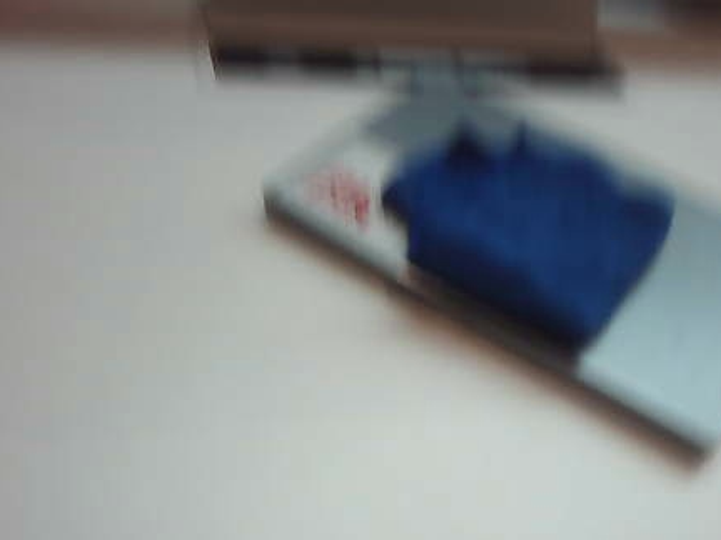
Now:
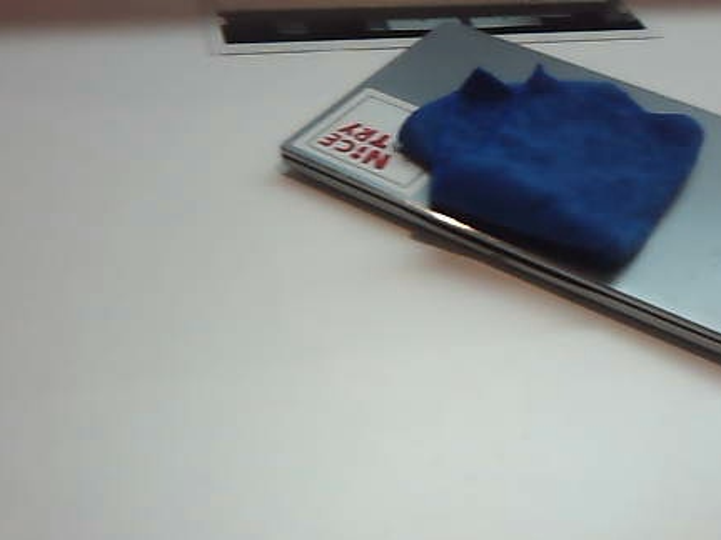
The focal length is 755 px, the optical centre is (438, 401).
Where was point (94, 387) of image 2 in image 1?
[54, 427]
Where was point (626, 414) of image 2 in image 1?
[581, 491]
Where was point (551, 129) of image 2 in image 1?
[529, 201]
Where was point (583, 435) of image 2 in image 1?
[539, 510]
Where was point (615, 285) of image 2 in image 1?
[579, 362]
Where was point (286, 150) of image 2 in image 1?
[268, 197]
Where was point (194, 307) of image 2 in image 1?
[163, 350]
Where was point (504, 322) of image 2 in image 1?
[471, 389]
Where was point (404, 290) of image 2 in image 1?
[375, 349]
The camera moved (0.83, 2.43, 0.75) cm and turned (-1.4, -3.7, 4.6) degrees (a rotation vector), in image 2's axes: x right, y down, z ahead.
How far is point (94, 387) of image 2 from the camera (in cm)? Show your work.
Match in image 1: (54, 427)
Lens distortion: small
With the camera's turn undone = (54, 427) rotated by (1.4, 3.7, -4.6) degrees = (116, 436)
Shift in y = 436 - 387 = 49 px
Pixels from centre = 436 - 401 = 35 px
Depth = (focal length × move down - pixels from centre × move ahead) / shift = (755 × 2.43 - 35 × 0.75) / 49 = (1834.65 - 26.25) / 49 = 1808.4 / 49 = 36.9 cm
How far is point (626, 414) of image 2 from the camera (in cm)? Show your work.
Match in image 1: (581, 491)
Lens distortion: small
With the camera's turn undone = (581, 491) rotated by (1.4, 3.7, -4.6) degrees = (638, 460)
Shift in y = 460 - 414 = 46 px
Pixels from centre = 460 - 401 = 59 px
Depth = (focal length × move down - pixels from centre × move ahead) / shift = (755 × 2.43 - 59 × 0.75) / 46 = (1834.65 - 44.25) / 46 = 1790.4 / 46 = 38.9 cm
